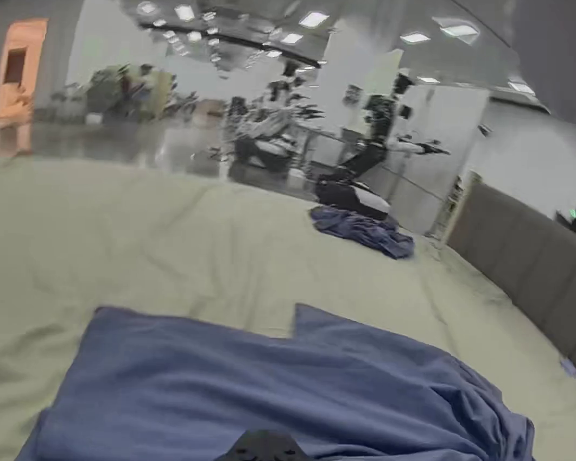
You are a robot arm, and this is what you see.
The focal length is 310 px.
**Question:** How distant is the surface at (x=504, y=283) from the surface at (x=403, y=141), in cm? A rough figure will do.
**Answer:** around 185 cm

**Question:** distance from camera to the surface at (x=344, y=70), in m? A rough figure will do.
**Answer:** around 5.75 m

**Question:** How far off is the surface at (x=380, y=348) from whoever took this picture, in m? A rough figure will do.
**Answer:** around 0.37 m

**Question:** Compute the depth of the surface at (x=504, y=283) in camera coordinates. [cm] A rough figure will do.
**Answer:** around 101 cm

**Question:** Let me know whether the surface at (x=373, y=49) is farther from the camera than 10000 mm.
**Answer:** no

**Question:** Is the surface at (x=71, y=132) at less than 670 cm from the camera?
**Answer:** yes

